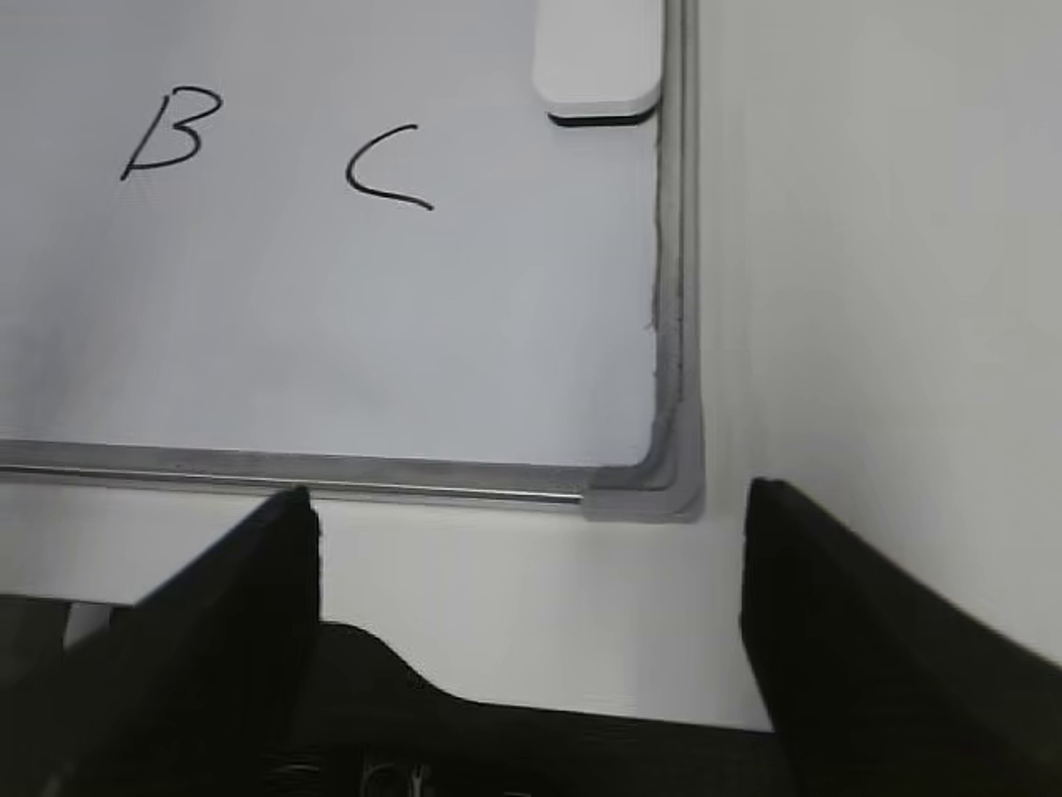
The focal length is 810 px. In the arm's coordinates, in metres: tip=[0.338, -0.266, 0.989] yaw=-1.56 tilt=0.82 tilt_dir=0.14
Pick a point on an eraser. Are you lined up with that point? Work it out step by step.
Eraser: at (598, 58)
Going straight down, the gripper lands at: (597, 637)
Error right in the image ≈ 0.015 m
Error up in the image ≈ 0.256 m
Image right, in the arm's axes = (cos(yaw), sin(yaw)) = (cos(-1.56), sin(-1.56)) = (0.011, -1.000)
Image up, in the arm's axes = (-sin(yaw), cos(yaw)) = (1.000, 0.011)
Move = error right · image right + error up · image up = 0.015 · (0.011, -1.000) + 0.256 · (1.000, 0.011) = (0.256, -0.012) m
Target = tip + move = (0.338, -0.266) + (0.256, -0.012) = (0.594, -0.278) m
Length of the move = √(0.256² + (-0.012)²) = 0.256 m
Lined up (within 0.02 m)? 0.256 ≥ 0.02, so no
